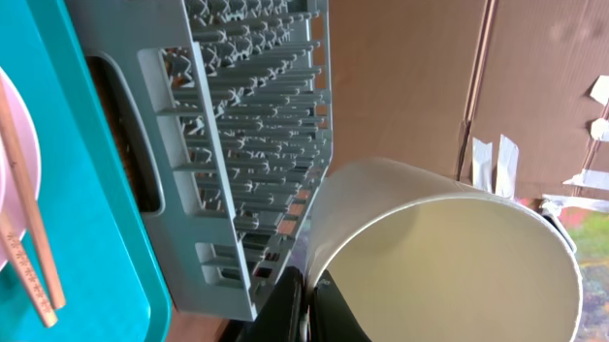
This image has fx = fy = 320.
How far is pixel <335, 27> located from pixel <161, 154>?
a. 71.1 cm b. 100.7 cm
a.
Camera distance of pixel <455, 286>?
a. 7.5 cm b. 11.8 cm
b.
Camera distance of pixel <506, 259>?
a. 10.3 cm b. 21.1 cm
a.
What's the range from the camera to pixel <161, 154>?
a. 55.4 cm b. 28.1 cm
b.
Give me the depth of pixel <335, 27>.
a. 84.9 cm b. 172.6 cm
a.
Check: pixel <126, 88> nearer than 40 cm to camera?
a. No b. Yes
b.
